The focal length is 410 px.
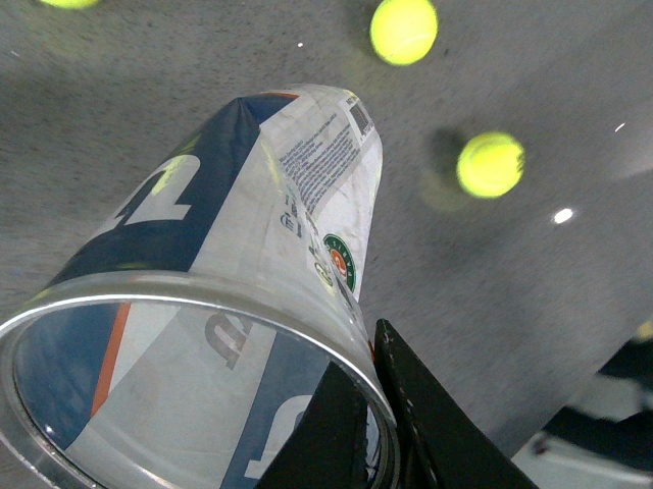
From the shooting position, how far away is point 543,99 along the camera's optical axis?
0.51m

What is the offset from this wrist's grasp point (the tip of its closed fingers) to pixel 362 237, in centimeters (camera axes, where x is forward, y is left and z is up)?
(5.6, -0.5, 2.6)

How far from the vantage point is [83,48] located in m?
0.32

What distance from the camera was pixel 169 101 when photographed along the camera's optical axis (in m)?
0.34

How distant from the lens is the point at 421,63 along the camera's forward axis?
44.3 centimetres

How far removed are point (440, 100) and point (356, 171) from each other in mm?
326

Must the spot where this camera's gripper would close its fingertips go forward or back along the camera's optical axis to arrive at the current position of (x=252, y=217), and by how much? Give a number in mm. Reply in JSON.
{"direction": "back", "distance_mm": 21}

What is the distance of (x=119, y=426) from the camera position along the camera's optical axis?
10.0cm

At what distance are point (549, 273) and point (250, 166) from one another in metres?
0.48

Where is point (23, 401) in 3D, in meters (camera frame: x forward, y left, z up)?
(0.082, 0.062, -0.031)

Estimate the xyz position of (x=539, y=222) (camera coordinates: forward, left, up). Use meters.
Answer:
(0.481, -0.253, 0.033)

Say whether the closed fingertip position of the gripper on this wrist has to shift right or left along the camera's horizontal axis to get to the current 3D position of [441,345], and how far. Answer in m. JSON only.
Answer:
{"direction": "right", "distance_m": 0.106}

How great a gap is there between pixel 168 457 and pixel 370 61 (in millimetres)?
411

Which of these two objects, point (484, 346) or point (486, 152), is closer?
point (486, 152)

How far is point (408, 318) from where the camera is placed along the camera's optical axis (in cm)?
39.3

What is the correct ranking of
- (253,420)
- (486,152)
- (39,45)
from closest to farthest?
(253,420) < (39,45) < (486,152)

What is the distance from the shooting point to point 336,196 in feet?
0.48

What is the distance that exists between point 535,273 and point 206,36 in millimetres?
424

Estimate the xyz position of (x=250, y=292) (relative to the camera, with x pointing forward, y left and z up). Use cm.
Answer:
(6.5, 1.2, -0.7)

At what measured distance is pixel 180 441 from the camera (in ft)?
0.35

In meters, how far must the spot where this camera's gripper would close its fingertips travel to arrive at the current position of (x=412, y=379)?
0.03

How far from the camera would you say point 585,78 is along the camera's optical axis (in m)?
0.56

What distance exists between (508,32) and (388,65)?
0.20m

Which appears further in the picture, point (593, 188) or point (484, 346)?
point (593, 188)

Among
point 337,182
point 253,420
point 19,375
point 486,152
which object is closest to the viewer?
point 19,375

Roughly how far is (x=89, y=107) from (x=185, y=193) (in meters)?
0.29

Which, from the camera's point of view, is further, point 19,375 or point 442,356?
point 442,356
